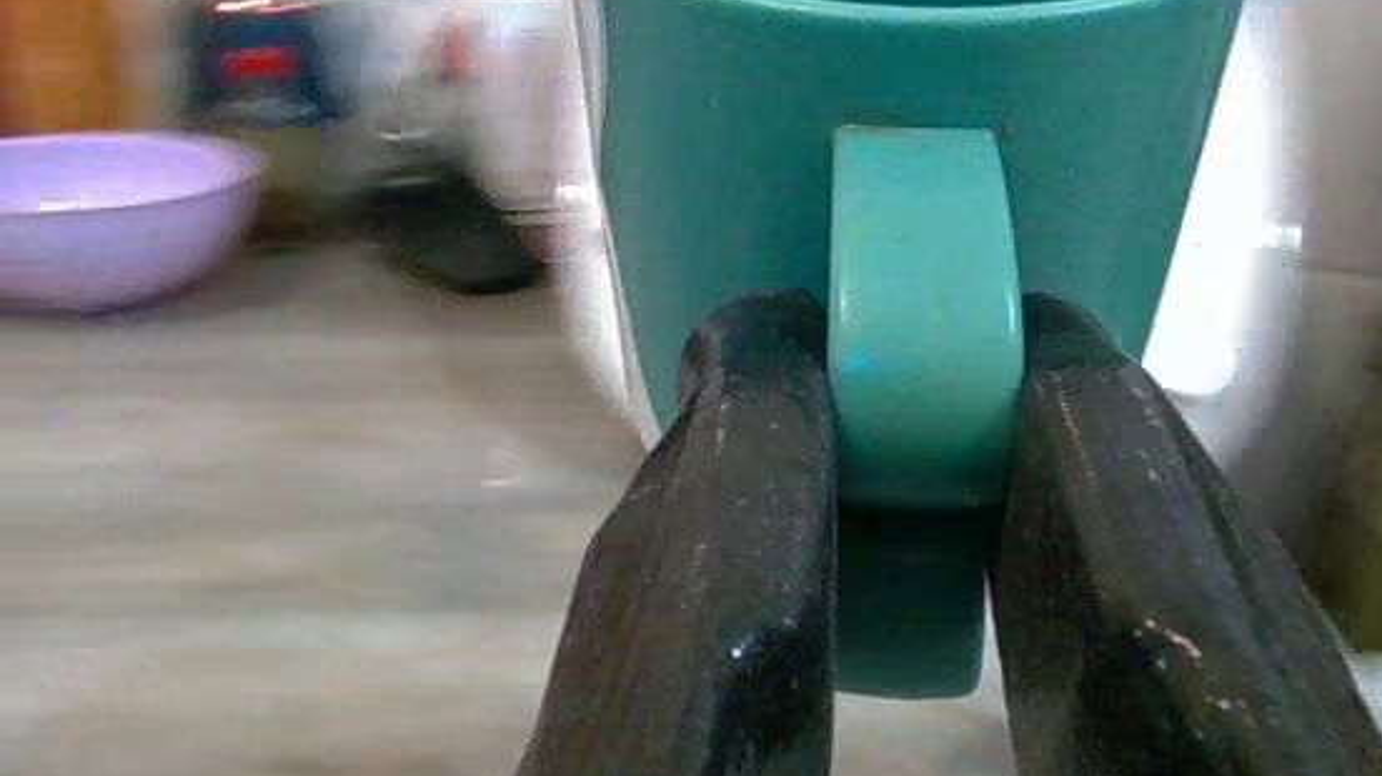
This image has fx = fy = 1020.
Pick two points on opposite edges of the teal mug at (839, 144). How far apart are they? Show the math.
True span ~ 7.0 cm
Edges: (593, 75), (1176, 239)
Apparent span = sqrt((1176 - 593)**2 + (239 - 75)**2) = 606 px
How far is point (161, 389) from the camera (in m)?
0.422
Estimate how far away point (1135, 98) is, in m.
0.098
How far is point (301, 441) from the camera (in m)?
0.397
